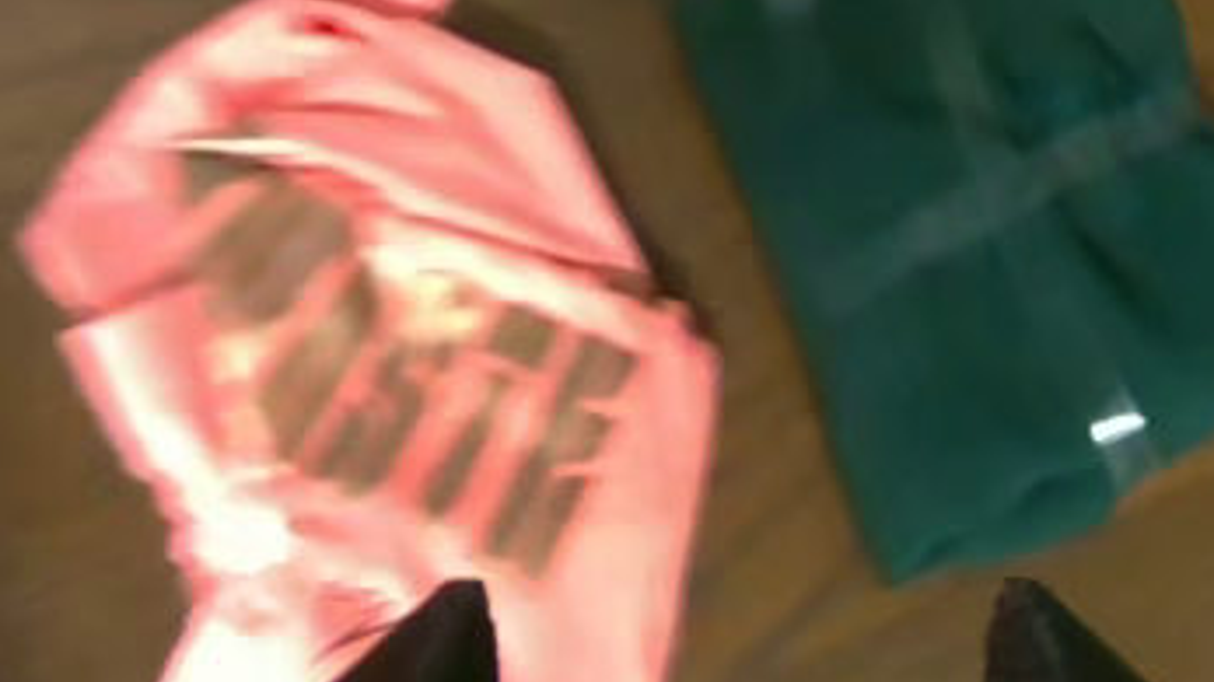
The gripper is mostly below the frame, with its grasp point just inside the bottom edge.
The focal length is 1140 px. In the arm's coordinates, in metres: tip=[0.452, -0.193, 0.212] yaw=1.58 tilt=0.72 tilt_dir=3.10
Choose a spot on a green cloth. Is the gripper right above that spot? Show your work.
Green cloth: at (1058, 264)
Spot straight below the gripper: (712, 617)
Error right in the image ≈ 0.090 m
Error up in the image ≈ 0.090 m
Image right, in the arm's axes = (cos(yaw), sin(yaw)) = (cos(1.58), sin(1.58)) = (-0.009, 1.000)
Image up, in the arm's axes = (-sin(yaw), cos(yaw)) = (-1.000, -0.009)
Move = error right × image right + error up × image up = 0.090 × (-0.009, 1.000) + 0.090 × (-1.000, -0.009) = (-0.091, 0.089) m
Goal = tip + move = (0.452, -0.193) + (-0.091, 0.089) = (0.361, -0.104) m
Distance to move = √((-0.091)² + 0.089²) = 0.127 m
Lined up (within 0.02 m)? 0.127 ≥ 0.02, so no
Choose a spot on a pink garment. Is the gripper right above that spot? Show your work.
Pink garment: at (397, 382)
Spot straight below the gripper: (712, 617)
Error right in the image ≈ -0.078 m
Error up in the image ≈ 0.056 m
Image right, in the arm's axes = (cos(yaw), sin(yaw)) = (cos(1.58), sin(1.58)) = (-0.009, 1.000)
Image up, in the arm's axes = (-sin(yaw), cos(yaw)) = (-1.000, -0.009)
Move = error right × image right + error up × image up = -0.078 × (-0.009, 1.000) + 0.056 × (-1.000, -0.009) = (-0.055, -0.079) m
Goal = tip + move = (0.452, -0.193) + (-0.055, -0.079) = (0.397, -0.272) m
Distance to move = √((-0.055)² + (-0.079)²) = 0.096 m
Lined up (within 0.02 m)? 0.096 ≥ 0.02, so no
